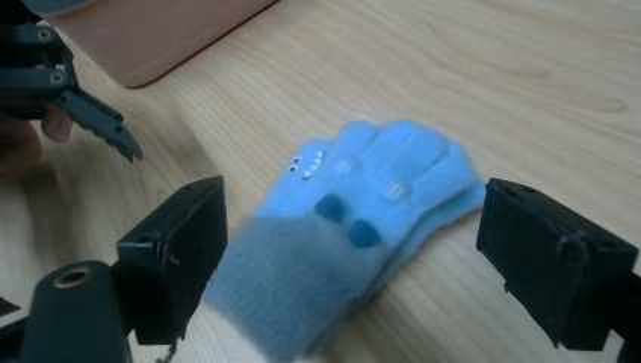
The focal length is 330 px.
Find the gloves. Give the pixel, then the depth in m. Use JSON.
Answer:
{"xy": [356, 220], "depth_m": 0.147}

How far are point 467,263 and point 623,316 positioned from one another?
3.55 inches

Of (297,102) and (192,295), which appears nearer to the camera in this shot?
(192,295)

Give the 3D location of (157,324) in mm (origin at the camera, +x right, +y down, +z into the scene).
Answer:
(-34, 30, 68)

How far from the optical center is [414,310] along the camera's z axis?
0.472 feet

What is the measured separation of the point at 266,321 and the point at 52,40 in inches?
7.11

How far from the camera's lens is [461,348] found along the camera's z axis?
0.133 m

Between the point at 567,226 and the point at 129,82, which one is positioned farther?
the point at 129,82

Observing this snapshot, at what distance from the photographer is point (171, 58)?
0.276 m

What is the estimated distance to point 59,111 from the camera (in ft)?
0.595

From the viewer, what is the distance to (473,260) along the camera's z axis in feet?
0.491

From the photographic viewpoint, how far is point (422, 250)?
0.157m

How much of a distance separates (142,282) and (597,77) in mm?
245

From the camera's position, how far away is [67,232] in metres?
0.211

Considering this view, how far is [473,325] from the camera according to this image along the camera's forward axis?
5.36 inches

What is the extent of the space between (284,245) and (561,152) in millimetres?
149

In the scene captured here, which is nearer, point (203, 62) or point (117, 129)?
point (117, 129)

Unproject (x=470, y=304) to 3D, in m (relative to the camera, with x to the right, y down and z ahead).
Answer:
(0.065, 0.053, 0.140)
